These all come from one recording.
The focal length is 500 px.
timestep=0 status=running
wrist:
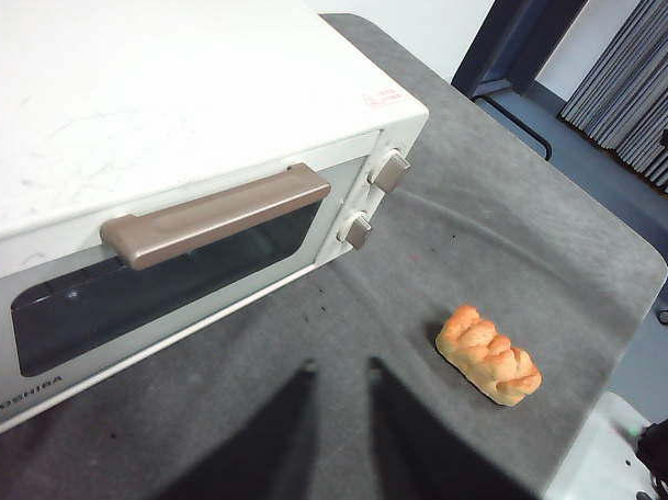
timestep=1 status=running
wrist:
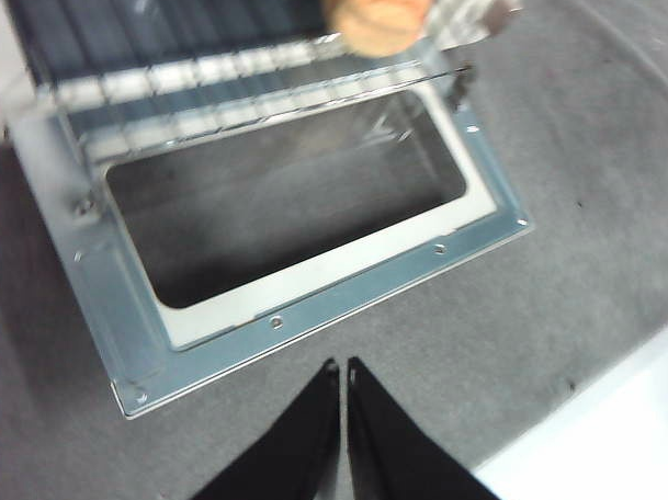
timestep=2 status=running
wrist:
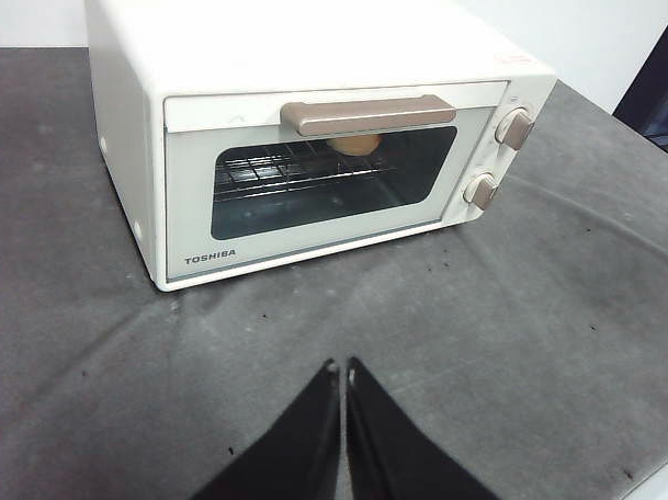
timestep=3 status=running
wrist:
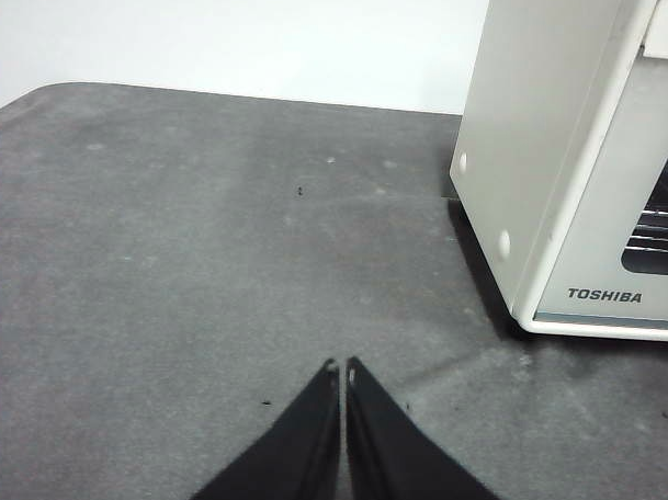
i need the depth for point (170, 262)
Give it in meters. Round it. Roughly 0.34 meters
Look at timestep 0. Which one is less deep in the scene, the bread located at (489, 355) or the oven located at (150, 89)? The oven
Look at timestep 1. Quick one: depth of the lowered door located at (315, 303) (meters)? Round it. Roughly 0.29 meters
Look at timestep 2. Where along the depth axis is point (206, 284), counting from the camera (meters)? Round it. Roughly 0.44 meters
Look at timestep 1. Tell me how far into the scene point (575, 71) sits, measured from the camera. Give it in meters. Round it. Roughly 0.50 meters
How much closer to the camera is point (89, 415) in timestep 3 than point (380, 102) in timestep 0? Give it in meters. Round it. 0.15 meters
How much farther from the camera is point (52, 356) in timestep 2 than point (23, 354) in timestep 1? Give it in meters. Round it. 0.10 meters
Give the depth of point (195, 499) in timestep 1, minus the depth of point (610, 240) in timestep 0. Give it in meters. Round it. -0.74 meters
